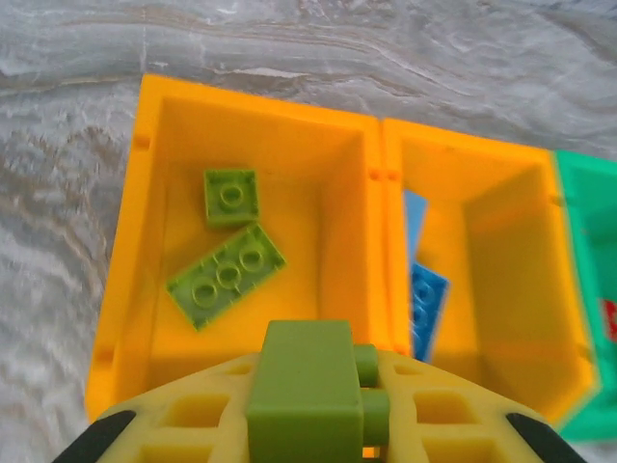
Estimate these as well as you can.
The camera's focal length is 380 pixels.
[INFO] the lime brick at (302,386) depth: 0.067 meters
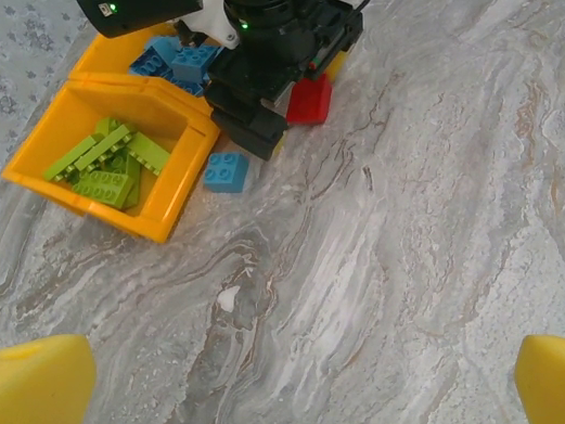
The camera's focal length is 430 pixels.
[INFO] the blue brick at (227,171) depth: 0.374 meters
